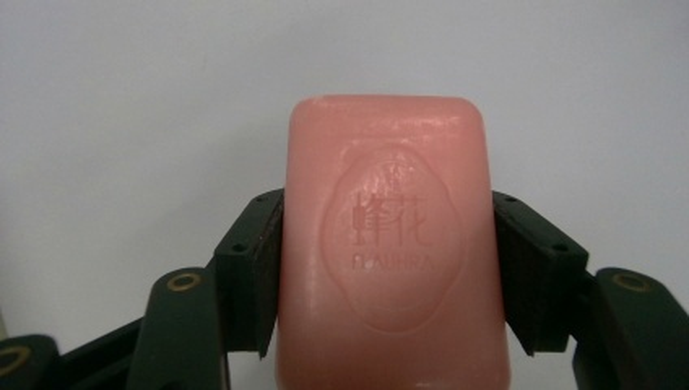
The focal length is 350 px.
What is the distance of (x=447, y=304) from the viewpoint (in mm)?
76

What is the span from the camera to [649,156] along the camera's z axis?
0.156m

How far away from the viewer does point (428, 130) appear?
8.4 cm

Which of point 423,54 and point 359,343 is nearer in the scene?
point 359,343

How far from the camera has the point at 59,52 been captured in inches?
6.68

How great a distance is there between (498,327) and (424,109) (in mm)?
53

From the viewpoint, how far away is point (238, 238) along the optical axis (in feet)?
0.241

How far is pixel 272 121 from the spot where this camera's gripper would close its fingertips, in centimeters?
7.5

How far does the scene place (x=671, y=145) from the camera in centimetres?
15.7

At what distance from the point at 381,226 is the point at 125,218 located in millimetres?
118

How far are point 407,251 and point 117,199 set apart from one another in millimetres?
129

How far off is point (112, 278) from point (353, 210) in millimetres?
112

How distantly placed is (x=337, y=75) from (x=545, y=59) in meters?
0.102

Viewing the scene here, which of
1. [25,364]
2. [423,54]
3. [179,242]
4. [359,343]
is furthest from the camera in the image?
[423,54]

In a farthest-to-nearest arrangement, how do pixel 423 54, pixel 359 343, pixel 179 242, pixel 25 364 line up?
pixel 423 54, pixel 179 242, pixel 359 343, pixel 25 364

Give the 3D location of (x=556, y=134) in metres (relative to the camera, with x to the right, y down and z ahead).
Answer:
(0.096, -0.028, 0.159)

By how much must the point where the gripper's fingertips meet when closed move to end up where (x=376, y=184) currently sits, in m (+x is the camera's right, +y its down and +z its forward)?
(-0.002, -0.010, -0.033)

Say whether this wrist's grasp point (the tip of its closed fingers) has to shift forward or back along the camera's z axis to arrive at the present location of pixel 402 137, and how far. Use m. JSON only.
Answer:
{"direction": "back", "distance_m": 0.030}

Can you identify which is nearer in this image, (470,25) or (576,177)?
(576,177)

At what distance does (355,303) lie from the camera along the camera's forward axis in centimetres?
7.6

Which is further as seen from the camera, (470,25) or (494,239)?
(470,25)

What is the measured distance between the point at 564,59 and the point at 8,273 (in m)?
0.260

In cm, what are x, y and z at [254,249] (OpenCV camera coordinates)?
(-1.8, 1.1, 7.0)

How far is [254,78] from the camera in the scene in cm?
16.6

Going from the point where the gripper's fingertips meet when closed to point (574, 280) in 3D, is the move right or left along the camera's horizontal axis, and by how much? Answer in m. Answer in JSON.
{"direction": "right", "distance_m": 0.035}

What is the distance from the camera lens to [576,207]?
148mm

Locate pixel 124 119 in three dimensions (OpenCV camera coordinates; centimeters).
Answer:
(-10.0, -3.4, 15.9)
